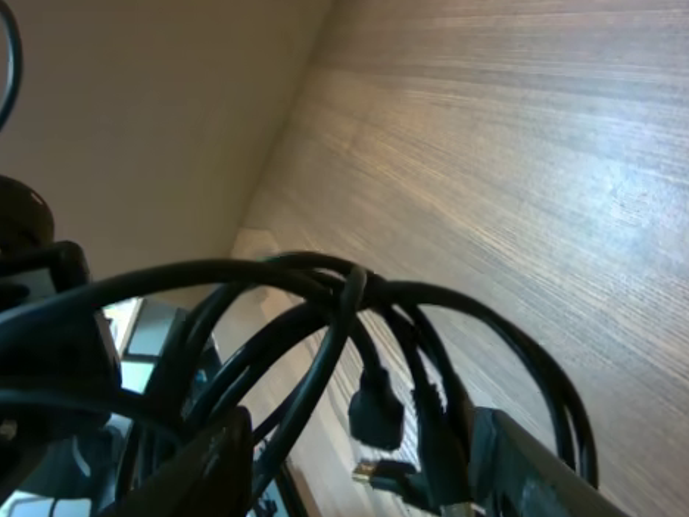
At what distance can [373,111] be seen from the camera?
1.991ft

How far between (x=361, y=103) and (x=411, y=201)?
204 millimetres

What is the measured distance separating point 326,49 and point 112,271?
0.518 metres

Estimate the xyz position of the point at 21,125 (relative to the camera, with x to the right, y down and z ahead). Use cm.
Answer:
(-45.5, -18.7, 69.2)

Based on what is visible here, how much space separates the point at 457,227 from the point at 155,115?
0.547 meters

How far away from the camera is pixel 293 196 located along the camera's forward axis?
2.434 feet

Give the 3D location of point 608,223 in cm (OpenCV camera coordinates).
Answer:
(18.2, -2.4, 31.8)

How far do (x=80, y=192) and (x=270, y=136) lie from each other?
0.313 metres

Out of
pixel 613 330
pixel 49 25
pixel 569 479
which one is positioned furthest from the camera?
pixel 49 25

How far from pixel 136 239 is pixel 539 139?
26.82 inches

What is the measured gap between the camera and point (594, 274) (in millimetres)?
318

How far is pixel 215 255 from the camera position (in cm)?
91.7

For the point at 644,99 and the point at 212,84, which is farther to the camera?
the point at 212,84

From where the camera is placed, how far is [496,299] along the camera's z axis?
381mm

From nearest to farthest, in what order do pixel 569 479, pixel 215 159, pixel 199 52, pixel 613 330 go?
pixel 569 479, pixel 613 330, pixel 199 52, pixel 215 159

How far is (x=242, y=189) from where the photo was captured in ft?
2.825

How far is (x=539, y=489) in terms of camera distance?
0.063m

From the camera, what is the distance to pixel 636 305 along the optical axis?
291 mm

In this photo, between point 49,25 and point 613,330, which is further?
point 49,25

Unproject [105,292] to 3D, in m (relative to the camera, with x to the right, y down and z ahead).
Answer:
(-0.058, 0.008, 0.119)

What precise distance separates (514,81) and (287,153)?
1.480ft

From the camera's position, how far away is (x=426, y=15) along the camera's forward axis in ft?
1.836

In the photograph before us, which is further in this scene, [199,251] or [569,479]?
[199,251]
